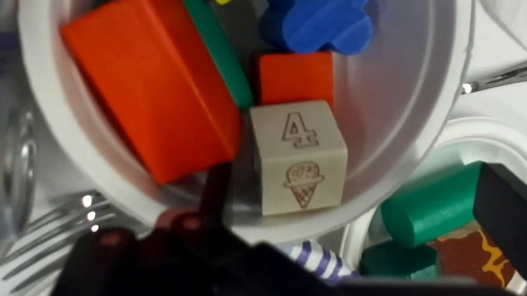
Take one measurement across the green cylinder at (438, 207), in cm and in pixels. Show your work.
Actual size ≈ 3.1 cm
Endpoints: (426, 176), (448, 232)
Size in pixels = √((448 - 426)² + (232 - 176)²) = 60 px
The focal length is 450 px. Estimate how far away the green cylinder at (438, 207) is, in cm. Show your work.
Depth = focal length × actual size / size in pixels = 450 × 3.1 / 60 = 23.2 cm
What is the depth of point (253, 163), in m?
0.165
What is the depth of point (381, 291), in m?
0.092
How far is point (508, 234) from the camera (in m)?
0.138
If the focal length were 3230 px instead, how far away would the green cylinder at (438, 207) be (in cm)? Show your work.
Depth = focal length × actual size / size in pixels = 3230 × 3.1 / 60 = 166.9 cm
